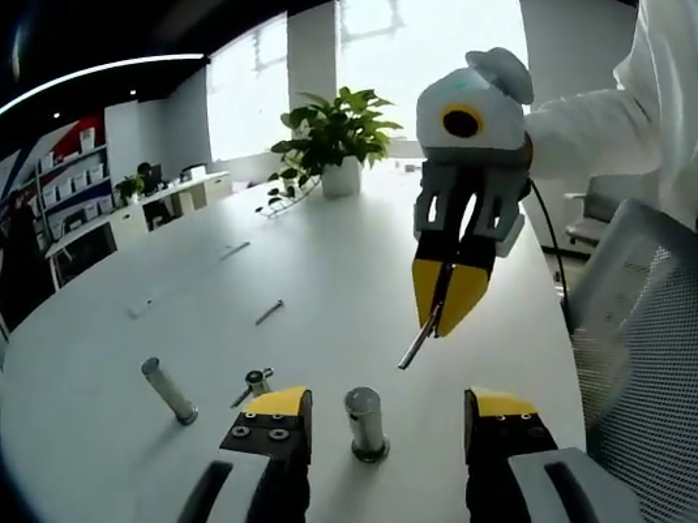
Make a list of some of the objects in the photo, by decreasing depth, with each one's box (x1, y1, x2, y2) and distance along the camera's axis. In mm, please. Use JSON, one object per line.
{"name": "gray mesh chair", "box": [565, 171, 658, 247], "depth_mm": 1447}
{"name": "green potted plant", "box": [267, 86, 401, 207], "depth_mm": 740}
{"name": "silver metal cylinder", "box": [141, 357, 198, 425], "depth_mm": 169}
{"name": "silver metal cylinder", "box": [245, 368, 273, 396], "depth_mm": 148}
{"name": "silver metal cylinder", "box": [344, 387, 390, 463], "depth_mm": 135}

